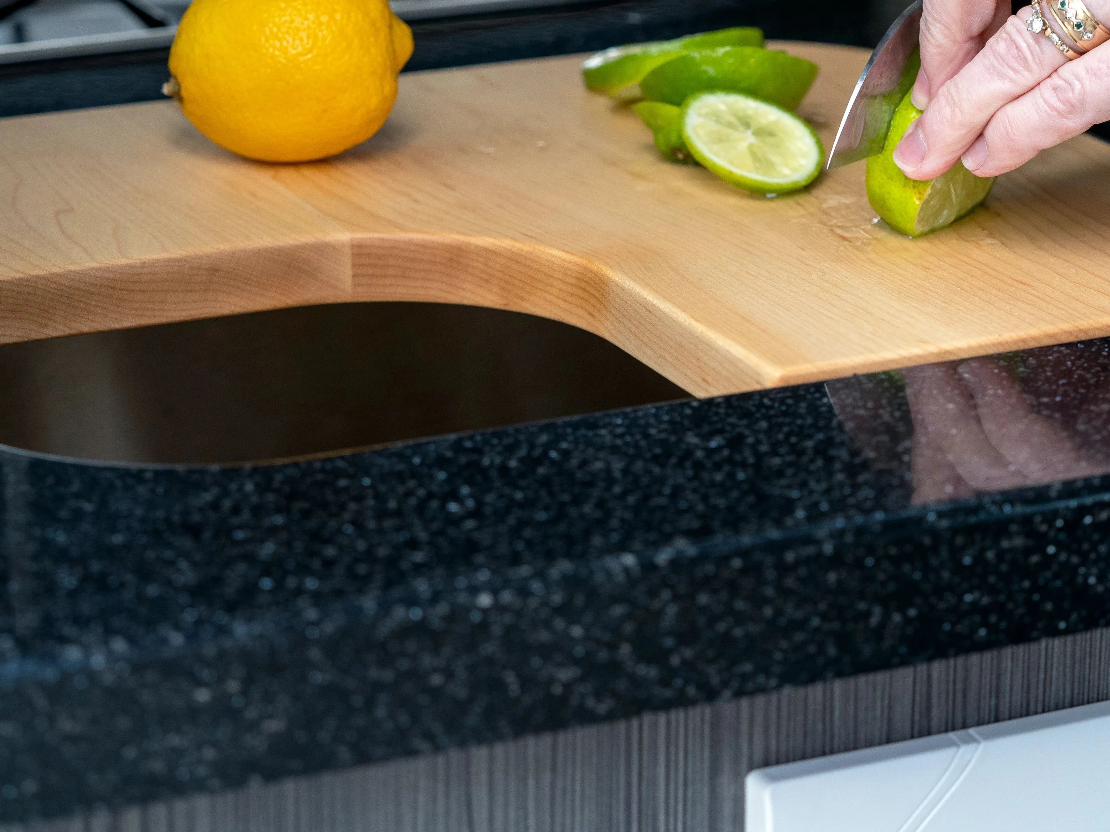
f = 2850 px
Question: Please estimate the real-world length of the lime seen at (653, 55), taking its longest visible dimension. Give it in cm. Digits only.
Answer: 5.7

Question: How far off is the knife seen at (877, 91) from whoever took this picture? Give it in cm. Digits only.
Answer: 82.5

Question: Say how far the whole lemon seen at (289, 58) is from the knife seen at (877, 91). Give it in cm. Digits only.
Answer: 16.8

